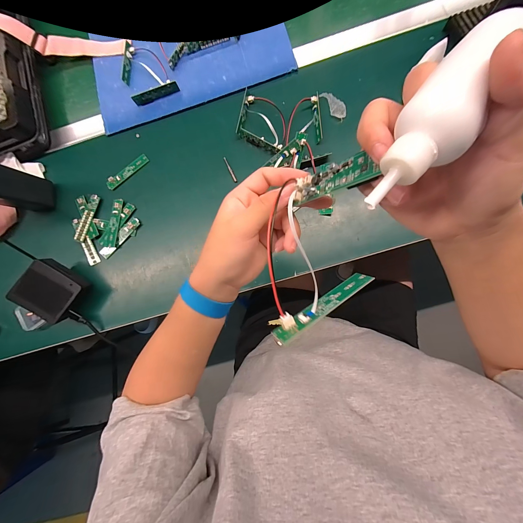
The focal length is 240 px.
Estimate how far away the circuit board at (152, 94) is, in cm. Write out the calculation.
Endpoints: (134, 102), (177, 85)
True size ≈ 8.3 cm
Size in the image = √((177 − 134)² + (102 − 85)²) = 46 px
Distance = focal length × true size / size in the image = 240 × 8.3 / 46 = 43.3 cm
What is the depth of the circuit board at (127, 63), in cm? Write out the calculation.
Endpoints: (128, 41), (125, 83)
True size ≈ 7.8 cm
Size in the image = √((128 − 125)² + (83 − 41)²) = 42 px
Distance = focal length × true size / size in the image = 240 × 7.8 / 42 = 44.6 cm
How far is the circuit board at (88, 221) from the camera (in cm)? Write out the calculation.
Endpoints: (90, 194), (77, 241)
True size ≈ 8.4 cm
Size in the image = √((90 − 77)² + (241 − 194)²) = 49 px
Distance = focal length × true size / size in the image = 240 × 8.4 / 49 = 41.1 cm
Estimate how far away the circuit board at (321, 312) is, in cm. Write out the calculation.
Endpoints: (275, 340), (370, 276)
True size ≈ 8.0 cm
Size in the image = √((370 − 275)² + (340 − 276)²) = 115 px
Distance = focal length × true size / size in the image = 240 × 8.0 / 115 = 16.7 cm
